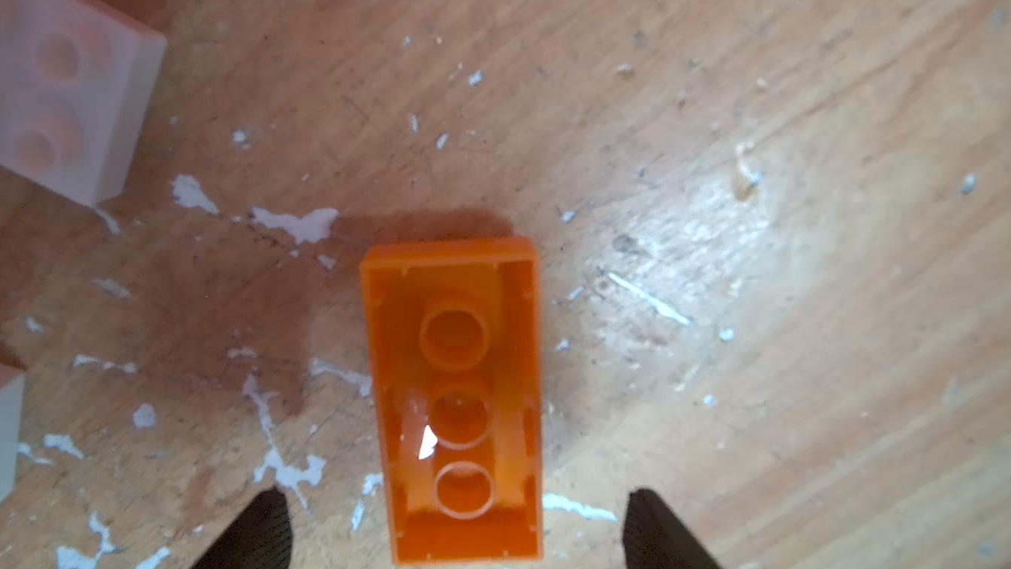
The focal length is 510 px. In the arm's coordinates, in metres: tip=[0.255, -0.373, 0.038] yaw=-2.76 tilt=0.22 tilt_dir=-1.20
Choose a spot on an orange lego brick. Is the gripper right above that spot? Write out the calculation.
Orange lego brick: pixel (454, 401)
Where the gripper would land: (453, 491)
Offset right in the picture ≈ 0.001 m
Offset up in the picture ≈ 0.018 m
Picture right, in the arm's axes = (cos(yaw), sin(yaw)) = (cos(-2.76), sin(-2.76)) = (-0.928, -0.372)
Picture up, in the arm's axes = (-sin(yaw), cos(yaw)) = (0.372, -0.928)
Move = offset right × picture right + offset up × picture up = 0.001 × (-0.928, -0.372) + 0.018 × (0.372, -0.928) = (0.006, -0.017) m
Goal = tip + move = (0.255, -0.373) + (0.006, -0.017) = (0.261, -0.390) m
Distance to move = √(0.006² + (-0.017)²) = 0.018 m
Lined up (within 0.02 m)? 0.018 < 0.02, so yes
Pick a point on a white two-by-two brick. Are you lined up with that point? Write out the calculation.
White two-by-two brick: pixel (36, 73)
Where the gripper would land: (453, 491)
Offset right in the picture ≈ -0.069 m
Offset up in the picture ≈ 0.076 m
Picture right, in the arm's axes = (cos(yaw), sin(yaw)) = (cos(-2.76), sin(-2.76)) = (-0.928, -0.372)
Picture up, in the arm's axes = (-sin(yaw), cos(yaw)) = (0.372, -0.928)
Move = offset right × picture right + offset up × picture up = -0.069 × (-0.928, -0.372) + 0.076 × (0.372, -0.928) = (0.092, -0.045) m
Goal = tip + move = (0.255, -0.373) + (0.092, -0.045) = (0.347, -0.418) m
Distance to move = √(0.092² + (-0.045)²) = 0.102 m
Lined up (within 0.02 m)? 0.102 ≥ 0.02, so no
